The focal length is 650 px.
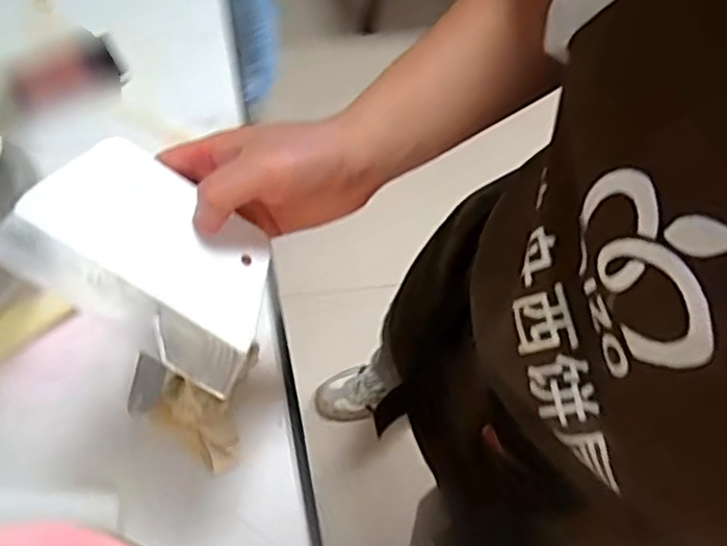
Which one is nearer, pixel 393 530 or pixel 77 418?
pixel 77 418

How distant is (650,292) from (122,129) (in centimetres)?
59.3

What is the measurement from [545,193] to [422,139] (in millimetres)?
82

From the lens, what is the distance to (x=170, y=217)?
14.93 inches

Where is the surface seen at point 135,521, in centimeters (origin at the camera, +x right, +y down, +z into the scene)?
(-19.8, 21.5, 52.8)

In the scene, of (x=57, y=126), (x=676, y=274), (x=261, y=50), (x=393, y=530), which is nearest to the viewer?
(x=676, y=274)

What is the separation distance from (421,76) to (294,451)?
1.112 ft

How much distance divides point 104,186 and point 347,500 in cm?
115.7

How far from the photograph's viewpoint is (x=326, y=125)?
1.284 ft

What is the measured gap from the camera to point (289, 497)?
559 mm

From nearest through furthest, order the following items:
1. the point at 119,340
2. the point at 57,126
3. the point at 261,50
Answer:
the point at 119,340, the point at 57,126, the point at 261,50

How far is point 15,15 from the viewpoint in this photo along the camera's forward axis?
792 millimetres

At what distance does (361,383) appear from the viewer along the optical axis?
139.4 cm

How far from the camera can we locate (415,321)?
652 millimetres

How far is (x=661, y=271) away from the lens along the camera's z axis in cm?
30.9

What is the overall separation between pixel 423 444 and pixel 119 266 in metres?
0.376

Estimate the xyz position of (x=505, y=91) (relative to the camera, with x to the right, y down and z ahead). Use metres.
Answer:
(0.086, -0.115, 0.435)

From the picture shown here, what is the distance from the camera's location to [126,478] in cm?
53.6

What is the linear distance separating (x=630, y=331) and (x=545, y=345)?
6.3cm

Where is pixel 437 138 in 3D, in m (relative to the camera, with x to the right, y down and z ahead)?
(0.042, -0.084, 0.423)

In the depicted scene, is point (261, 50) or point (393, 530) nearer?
point (261, 50)

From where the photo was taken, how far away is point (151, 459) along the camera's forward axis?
1.791ft
